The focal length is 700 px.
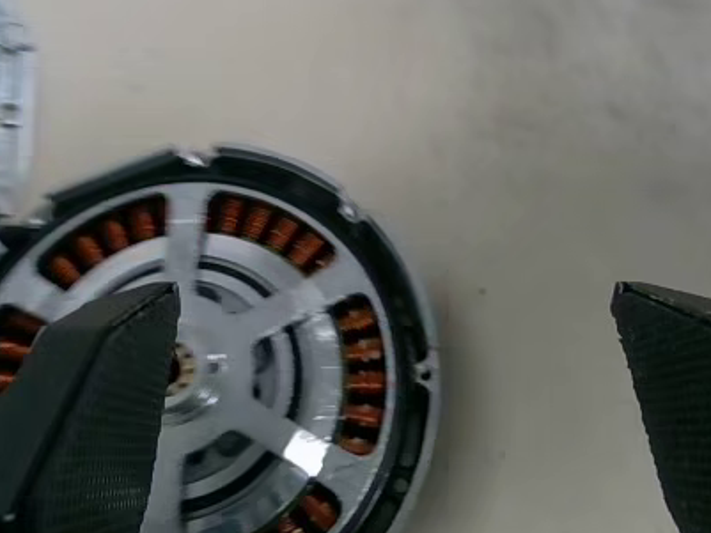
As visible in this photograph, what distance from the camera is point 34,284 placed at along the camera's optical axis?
12.7 centimetres

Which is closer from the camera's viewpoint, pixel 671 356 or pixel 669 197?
pixel 671 356

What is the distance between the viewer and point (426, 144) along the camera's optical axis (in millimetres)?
161

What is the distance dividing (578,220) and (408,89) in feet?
0.164

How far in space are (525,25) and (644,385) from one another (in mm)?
106

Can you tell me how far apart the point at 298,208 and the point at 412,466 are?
0.050m

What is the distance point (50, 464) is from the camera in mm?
60

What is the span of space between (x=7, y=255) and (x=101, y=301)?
53 millimetres

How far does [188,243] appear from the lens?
130mm

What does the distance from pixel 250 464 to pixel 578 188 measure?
9.2 centimetres

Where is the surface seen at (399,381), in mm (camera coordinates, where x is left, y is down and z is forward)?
(-7, 19, 120)

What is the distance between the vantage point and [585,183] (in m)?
0.156

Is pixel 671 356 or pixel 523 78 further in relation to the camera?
pixel 523 78

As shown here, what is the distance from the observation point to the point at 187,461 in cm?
11.6

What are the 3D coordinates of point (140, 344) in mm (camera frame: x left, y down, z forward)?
(26, 10, 85)

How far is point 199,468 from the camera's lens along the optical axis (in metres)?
0.116

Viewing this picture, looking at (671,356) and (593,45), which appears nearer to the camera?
(671,356)

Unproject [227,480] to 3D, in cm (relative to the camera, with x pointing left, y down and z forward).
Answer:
(2.1, 3.5, 11.5)

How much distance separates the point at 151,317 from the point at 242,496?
4.0 cm

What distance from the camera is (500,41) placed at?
6.69 inches

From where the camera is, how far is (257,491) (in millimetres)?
115
